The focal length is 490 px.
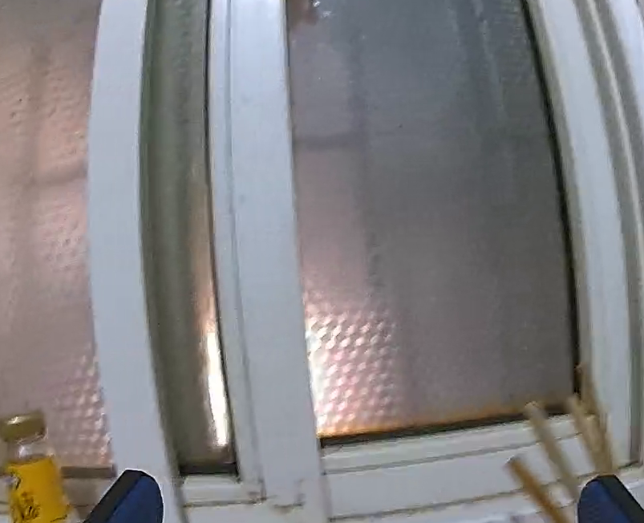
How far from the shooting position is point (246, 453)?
1.028 feet

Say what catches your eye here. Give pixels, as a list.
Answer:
- chopsticks [548,495]

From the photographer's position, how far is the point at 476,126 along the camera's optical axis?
1.332 ft

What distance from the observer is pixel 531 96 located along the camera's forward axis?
0.410 metres

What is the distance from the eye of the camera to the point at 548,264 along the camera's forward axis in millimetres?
399

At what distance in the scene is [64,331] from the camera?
1.100ft

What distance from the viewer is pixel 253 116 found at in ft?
1.076

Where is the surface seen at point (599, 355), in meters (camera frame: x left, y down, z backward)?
(-0.238, 0.075, -0.370)

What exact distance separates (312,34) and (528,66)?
0.658ft

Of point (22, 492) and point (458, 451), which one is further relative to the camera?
point (458, 451)

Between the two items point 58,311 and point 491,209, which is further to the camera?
point 491,209

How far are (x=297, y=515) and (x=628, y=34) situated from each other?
46.8 cm

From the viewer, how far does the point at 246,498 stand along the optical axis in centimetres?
31.2

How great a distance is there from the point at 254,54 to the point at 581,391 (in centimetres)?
39.0

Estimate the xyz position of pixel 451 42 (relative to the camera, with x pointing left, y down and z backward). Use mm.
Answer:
(-113, -204, -411)

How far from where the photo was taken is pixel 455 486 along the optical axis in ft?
1.160

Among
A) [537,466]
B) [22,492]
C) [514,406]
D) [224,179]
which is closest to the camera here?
[22,492]

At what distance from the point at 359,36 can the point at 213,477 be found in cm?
38.1
